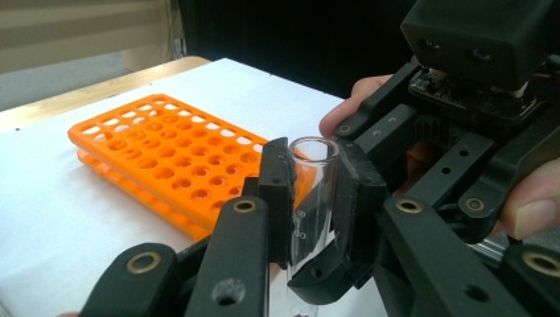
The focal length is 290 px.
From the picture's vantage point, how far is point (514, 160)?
0.310 ft

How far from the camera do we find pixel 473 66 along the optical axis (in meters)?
0.11

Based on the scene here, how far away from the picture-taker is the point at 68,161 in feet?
1.07

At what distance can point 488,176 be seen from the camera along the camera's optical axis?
0.10 metres

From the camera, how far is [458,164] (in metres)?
0.10

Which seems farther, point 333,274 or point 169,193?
point 169,193

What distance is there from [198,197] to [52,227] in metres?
0.14

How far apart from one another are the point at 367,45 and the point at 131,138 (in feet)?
3.11

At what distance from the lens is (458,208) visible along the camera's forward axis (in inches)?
3.72

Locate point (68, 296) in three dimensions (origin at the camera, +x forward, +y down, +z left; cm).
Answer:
(21.2, 10.3, 15.8)

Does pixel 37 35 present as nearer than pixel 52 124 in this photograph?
No

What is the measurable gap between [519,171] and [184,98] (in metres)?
0.46

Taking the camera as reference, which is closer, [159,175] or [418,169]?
[418,169]

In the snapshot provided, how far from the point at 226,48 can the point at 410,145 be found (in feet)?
4.78

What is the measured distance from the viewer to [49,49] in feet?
4.30

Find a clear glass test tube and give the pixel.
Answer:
(315, 198)

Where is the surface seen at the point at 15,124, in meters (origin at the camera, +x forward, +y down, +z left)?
(0.400, -0.048, 0.372)

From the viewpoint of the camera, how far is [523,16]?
3.58 inches
